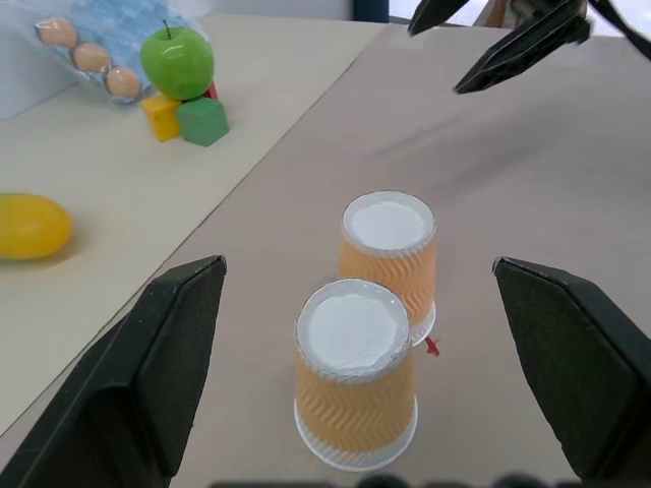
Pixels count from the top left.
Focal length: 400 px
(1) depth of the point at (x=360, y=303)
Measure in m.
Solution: approx. 0.185 m
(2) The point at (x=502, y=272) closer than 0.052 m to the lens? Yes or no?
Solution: no
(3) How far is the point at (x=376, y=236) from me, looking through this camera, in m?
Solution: approx. 0.221 m
